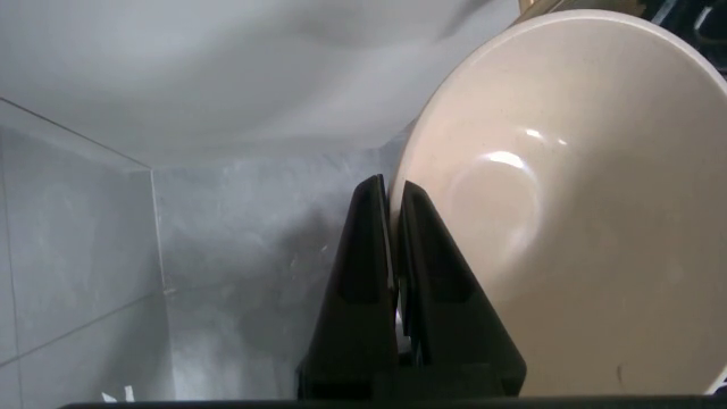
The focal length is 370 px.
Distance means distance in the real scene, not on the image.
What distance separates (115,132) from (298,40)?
0.869 ft

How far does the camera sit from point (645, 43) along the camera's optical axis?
0.125m

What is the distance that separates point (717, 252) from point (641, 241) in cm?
2.5

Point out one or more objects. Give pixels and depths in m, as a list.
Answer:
- large bowl [558, 205]: 0.179 m

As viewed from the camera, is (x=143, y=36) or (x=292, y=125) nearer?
(x=143, y=36)

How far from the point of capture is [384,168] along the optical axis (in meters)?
0.805

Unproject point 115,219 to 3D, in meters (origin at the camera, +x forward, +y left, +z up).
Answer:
(0.528, 0.357, -0.015)

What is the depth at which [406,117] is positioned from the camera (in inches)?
20.01

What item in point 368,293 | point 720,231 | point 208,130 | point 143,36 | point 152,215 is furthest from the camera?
point 152,215

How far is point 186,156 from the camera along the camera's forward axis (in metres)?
0.567

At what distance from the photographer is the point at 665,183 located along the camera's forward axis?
0.155 m

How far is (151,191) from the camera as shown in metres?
0.680

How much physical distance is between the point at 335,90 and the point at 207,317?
1.853 ft

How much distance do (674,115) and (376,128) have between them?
1.413 feet

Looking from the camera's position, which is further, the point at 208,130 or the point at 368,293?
the point at 208,130

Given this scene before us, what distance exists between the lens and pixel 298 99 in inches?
14.57

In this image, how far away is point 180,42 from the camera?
0.232 meters

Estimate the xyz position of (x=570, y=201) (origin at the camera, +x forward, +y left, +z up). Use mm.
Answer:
(177, -100, 4)
